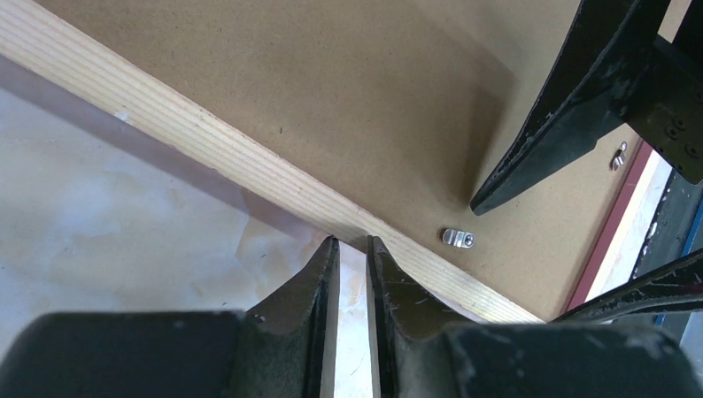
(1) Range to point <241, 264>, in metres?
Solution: Roughly 0.148 metres.
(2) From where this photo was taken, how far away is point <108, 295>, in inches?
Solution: Roughly 5.0 inches.
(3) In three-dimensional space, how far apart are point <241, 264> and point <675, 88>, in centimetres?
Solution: Roughly 17.2 centimetres.
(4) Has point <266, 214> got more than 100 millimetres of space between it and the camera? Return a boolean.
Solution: True
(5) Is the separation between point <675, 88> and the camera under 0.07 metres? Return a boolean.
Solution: False
